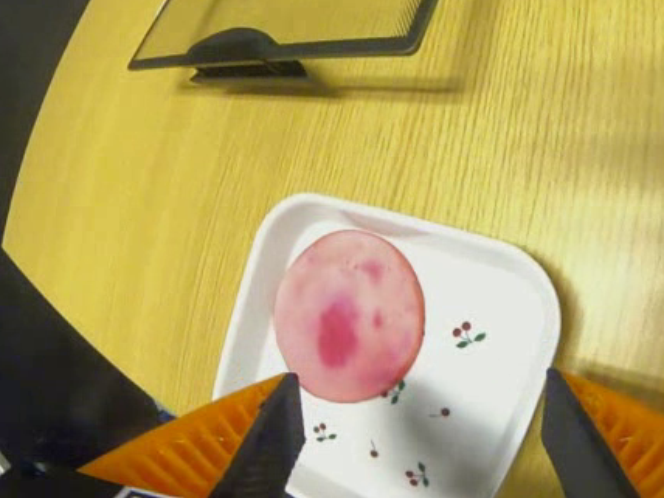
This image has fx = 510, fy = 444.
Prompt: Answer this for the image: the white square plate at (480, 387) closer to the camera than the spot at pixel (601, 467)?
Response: Nope.

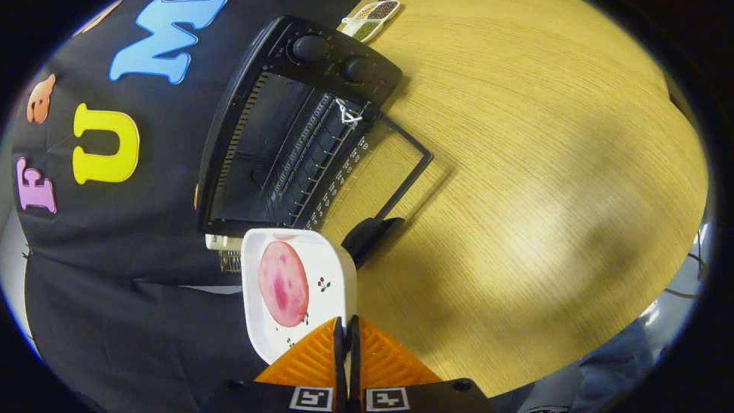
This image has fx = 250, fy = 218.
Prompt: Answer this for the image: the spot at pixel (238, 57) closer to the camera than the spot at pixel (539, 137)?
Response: Nope.

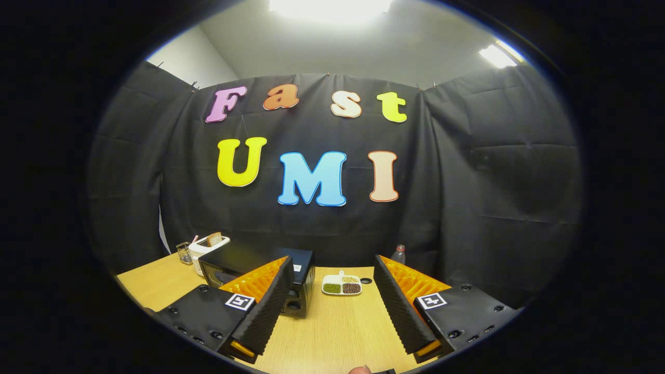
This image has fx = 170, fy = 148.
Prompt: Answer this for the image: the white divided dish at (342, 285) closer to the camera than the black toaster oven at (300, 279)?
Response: Nope.

